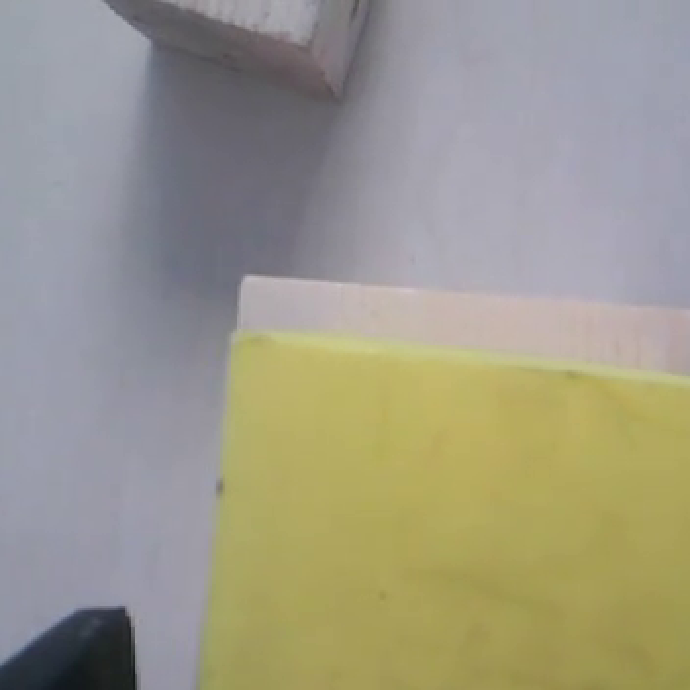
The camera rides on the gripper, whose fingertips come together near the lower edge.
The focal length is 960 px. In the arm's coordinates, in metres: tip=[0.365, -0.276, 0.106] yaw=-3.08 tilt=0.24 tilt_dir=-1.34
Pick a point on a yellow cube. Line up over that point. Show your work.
Yellow cube: pixel (483, 628)
Spot straight below the gripper: (433, 683)
Offset right in the image ~ 0.006 m
Offset up in the image ~ 0.012 m
Image right, in the arm's axes = (cos(yaw), sin(yaw)) = (cos(-3.08), sin(-3.08)) = (-0.998, -0.062)
Image up, in the arm's axes = (-sin(yaw), cos(yaw)) = (0.062, -0.998)
Move = offset right * image right + offset up * image up = 0.006 * (-0.998, -0.062) + 0.012 * (0.062, -0.998) = (-0.005, -0.012) m
New position = tip + move = (0.365, -0.276) + (-0.005, -0.012) = (0.360, -0.288) m
Distance to move = sqrt((-0.005)**2 + (-0.012)**2) = 0.013 m
Lined up before moving (within 0.02 m)? 0.013 < 0.02, so yes
